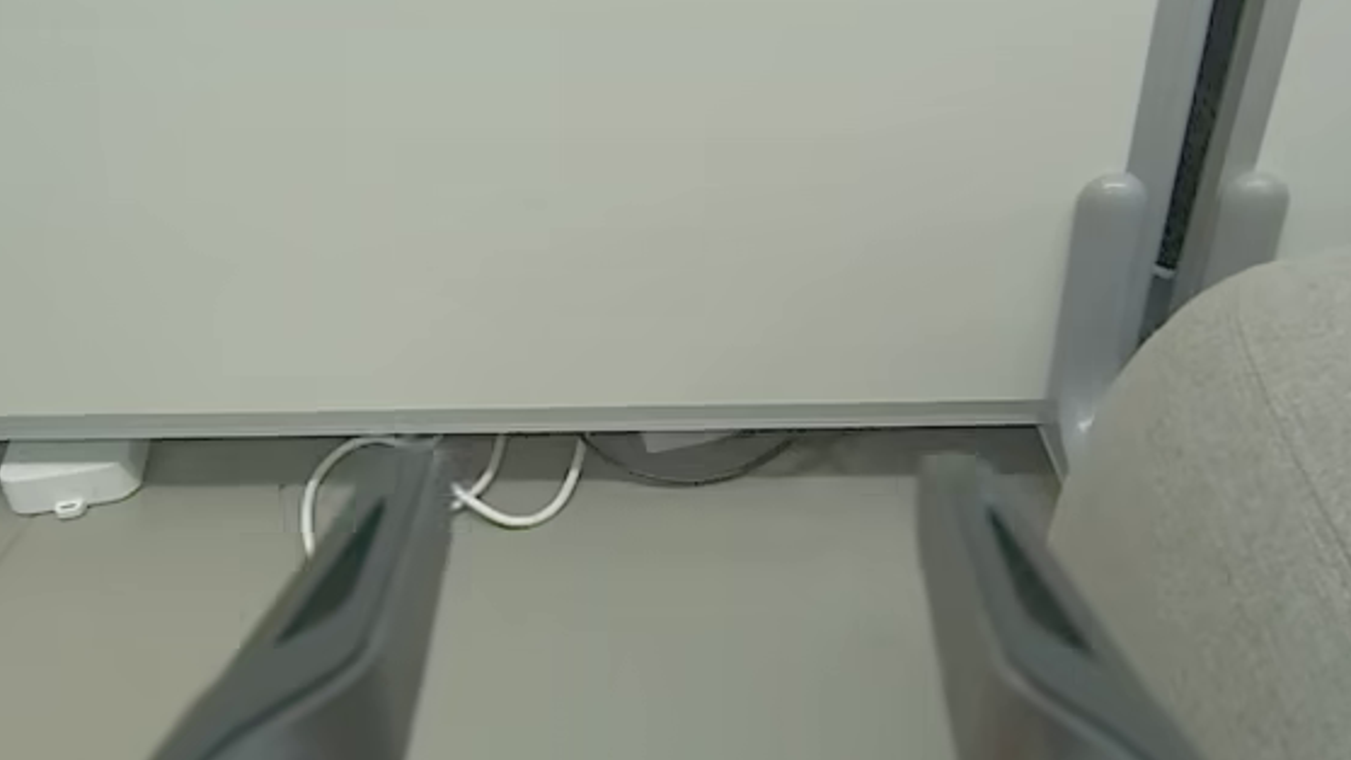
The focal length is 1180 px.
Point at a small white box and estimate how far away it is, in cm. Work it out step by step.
Location: (64, 475)
Endpoints: (1, 480), (141, 480)
Span in pixels = 141 − 1 = 140 px
Actual span ≈ 9.8 cm
Depth = focal length × actual span / span in pixels = 1180 × 9.8 / 140 = 82.6 cm
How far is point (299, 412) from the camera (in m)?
0.81
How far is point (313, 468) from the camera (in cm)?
88.5
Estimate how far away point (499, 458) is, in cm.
87.6
